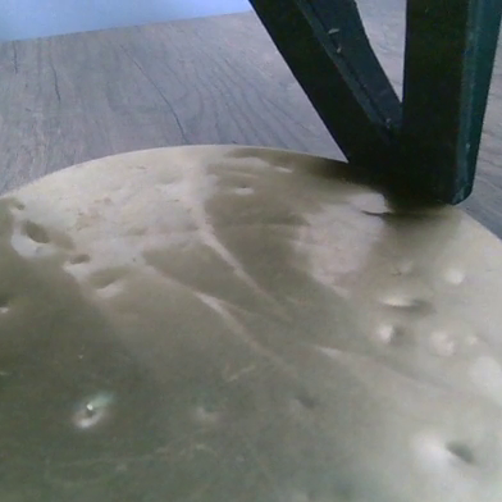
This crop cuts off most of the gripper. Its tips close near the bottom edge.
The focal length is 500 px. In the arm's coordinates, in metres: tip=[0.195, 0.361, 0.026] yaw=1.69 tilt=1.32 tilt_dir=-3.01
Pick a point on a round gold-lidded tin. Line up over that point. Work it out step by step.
Round gold-lidded tin: at (215, 384)
Where the gripper would land: (220, 487)
Gap right in the image ≈ 0.001 m
Gap up in the image ≈ -0.016 m, ignoring height (the point only appears above the landing spot because of the viewpoint)
Image right, in the arm's axes = (cos(yaw), sin(yaw)) = (cos(1.69), sin(1.69)) = (-0.119, 0.993)
Image up, in the arm's axes = (-sin(yaw), cos(yaw)) = (-0.993, -0.119)
Move = gap right × image right + gap up × image up = 0.001 × (-0.119, 0.993) + (-0.016) × (-0.993, -0.119) = (0.016, 0.003) m
New position = tip + move = (0.195, 0.361) + (0.016, 0.003) = (0.211, 0.364) m
Length of the move = √(0.016² + 0.003²) = 0.016 m
Lined up before the move (within 0.02 m)? 0.016 < 0.02, so yes
